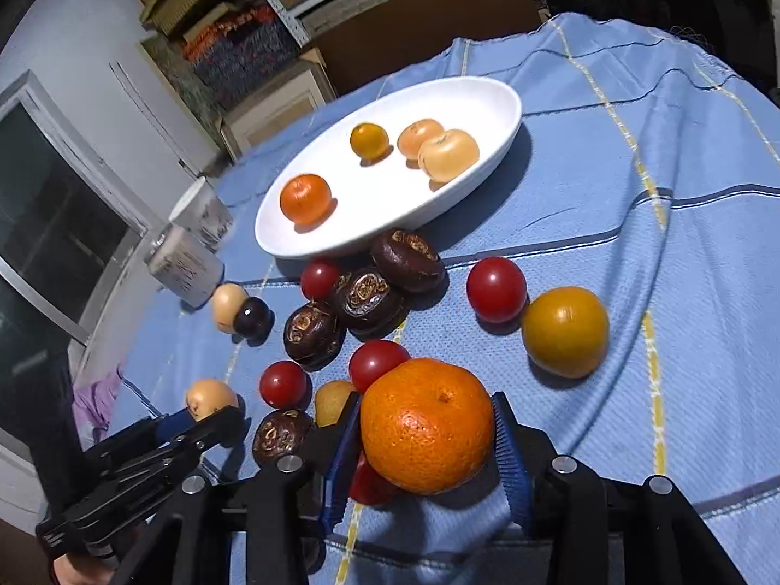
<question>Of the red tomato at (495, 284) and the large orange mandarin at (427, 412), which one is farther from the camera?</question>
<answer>the red tomato</answer>
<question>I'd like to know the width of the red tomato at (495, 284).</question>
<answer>about 28 mm</answer>
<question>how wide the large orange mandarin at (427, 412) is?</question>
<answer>about 42 mm</answer>
